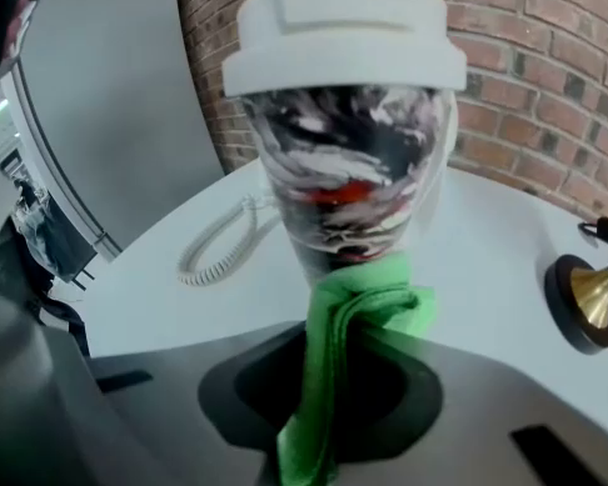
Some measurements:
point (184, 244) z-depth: 0.261m
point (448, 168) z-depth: 0.302m
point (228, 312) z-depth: 0.180m
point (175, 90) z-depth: 0.457m
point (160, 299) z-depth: 0.202m
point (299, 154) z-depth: 0.050m
